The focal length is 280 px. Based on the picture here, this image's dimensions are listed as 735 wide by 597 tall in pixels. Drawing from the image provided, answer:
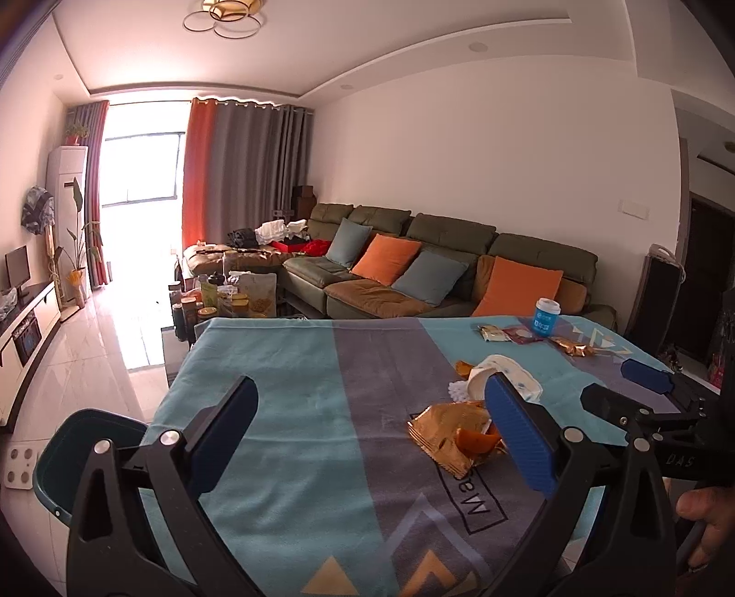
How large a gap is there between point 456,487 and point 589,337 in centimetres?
60.3

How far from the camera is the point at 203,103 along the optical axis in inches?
119.44

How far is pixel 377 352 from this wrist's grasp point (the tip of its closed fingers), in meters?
0.307

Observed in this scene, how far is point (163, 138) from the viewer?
297.3cm

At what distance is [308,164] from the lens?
4.610 meters

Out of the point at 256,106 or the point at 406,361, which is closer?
the point at 406,361

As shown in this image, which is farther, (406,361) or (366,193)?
(366,193)

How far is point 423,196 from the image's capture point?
2.716 m

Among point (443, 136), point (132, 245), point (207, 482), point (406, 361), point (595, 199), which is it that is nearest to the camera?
point (207, 482)

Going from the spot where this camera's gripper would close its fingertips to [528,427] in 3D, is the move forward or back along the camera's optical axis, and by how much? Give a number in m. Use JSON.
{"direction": "back", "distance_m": 0.054}

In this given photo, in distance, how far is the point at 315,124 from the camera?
4.264 metres

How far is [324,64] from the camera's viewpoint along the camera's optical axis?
255.8 centimetres

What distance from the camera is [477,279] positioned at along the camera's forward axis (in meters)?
1.916

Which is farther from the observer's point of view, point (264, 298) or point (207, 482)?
point (264, 298)

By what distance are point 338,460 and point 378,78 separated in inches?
157.01

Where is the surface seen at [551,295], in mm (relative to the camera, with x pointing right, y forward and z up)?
(1097, 1444, 26)

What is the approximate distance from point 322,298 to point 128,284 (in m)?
3.142

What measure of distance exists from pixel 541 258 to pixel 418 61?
2494 millimetres

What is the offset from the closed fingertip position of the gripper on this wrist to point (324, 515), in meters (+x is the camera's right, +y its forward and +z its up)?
(-0.035, 0.043, -0.134)

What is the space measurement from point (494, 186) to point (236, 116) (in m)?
4.055

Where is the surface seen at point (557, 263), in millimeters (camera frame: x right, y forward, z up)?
(1300, 1619, 251)

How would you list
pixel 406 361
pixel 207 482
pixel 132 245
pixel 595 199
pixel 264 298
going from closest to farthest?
pixel 207 482 → pixel 406 361 → pixel 264 298 → pixel 595 199 → pixel 132 245

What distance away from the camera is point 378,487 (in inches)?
8.12

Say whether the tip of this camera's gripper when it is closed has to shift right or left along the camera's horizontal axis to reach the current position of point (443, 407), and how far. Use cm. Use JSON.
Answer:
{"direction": "right", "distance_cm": 7.7}

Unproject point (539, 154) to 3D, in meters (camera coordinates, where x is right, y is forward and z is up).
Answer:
(1.362, 1.741, 1.164)

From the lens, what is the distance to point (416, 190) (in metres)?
2.775

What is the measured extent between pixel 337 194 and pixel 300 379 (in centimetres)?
395.8
